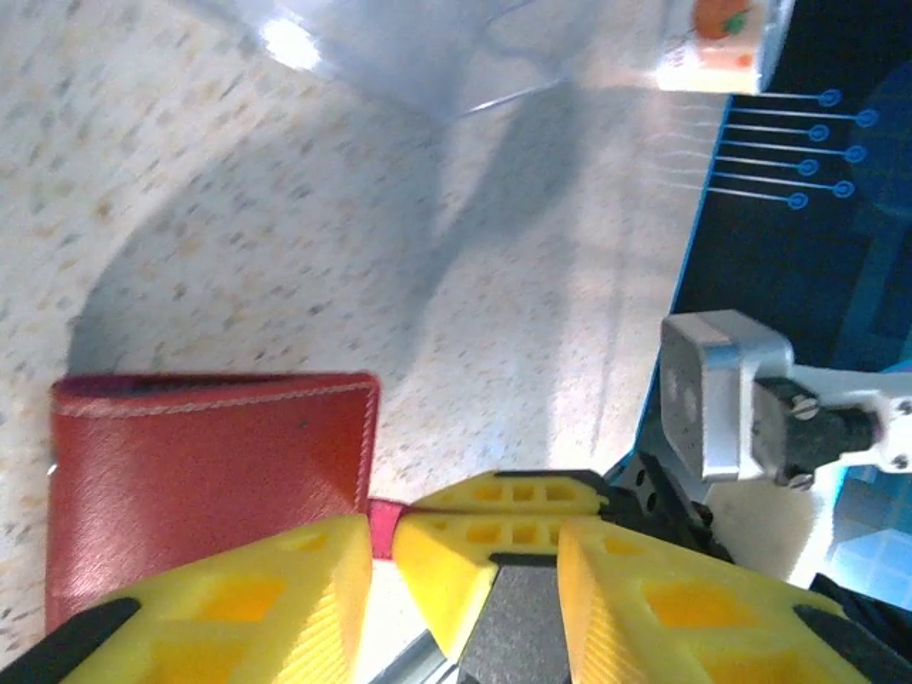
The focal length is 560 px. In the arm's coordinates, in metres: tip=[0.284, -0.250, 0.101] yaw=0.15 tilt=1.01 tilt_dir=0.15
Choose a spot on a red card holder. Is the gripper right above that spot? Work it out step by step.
Red card holder: pixel (181, 469)
Where the gripper would land: (216, 420)
Gap right in the picture ~ -0.009 m
Gap up in the picture ~ -0.009 m
Picture right, in the arm's axes = (cos(yaw), sin(yaw)) = (cos(0.15), sin(0.15)) = (0.989, 0.149)
Picture up, in the arm's axes = (-sin(yaw), cos(yaw)) = (-0.149, 0.989)
Move = gap right * picture right + gap up * picture up = -0.009 * (0.989, 0.149) + (-0.009) * (-0.149, 0.989) = (-0.008, -0.010) m
Goal = tip + move = (0.284, -0.250) + (-0.008, -0.010) = (0.276, -0.260) m
Length of the move = sqrt((-0.008)**2 + (-0.010)**2) = 0.013 m
Lined up (within 0.02 m)? 0.013 < 0.02, so yes
